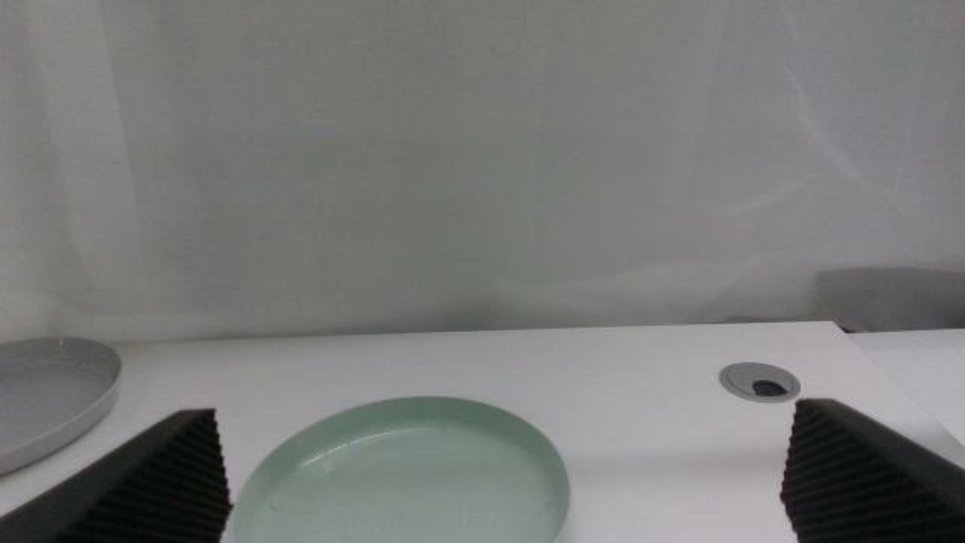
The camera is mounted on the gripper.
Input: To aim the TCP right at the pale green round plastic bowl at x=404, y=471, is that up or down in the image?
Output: down
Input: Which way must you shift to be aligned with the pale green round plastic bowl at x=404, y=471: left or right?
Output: left
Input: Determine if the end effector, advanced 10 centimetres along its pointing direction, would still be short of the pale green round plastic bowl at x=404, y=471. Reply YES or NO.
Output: YES
